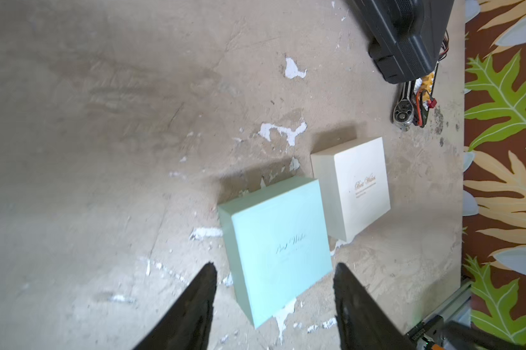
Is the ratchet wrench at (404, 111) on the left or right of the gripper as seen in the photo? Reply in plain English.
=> Right, that's it.
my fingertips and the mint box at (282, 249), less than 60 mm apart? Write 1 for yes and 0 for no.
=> 0
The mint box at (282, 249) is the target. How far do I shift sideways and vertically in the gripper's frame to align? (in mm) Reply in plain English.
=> Aligning the claw with the mint box at (282, 249) in the gripper's own frame takes 4 mm right and 63 mm down.
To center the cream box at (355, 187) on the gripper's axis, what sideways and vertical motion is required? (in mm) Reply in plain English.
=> The in-plane displacement from the gripper axis to the cream box at (355, 187) amounts to 87 mm right and 48 mm down.
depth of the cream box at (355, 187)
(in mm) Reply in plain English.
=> The camera is 238 mm from the cream box at (355, 187).
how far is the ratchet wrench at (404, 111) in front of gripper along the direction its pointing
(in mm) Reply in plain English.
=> Something like 265 mm.
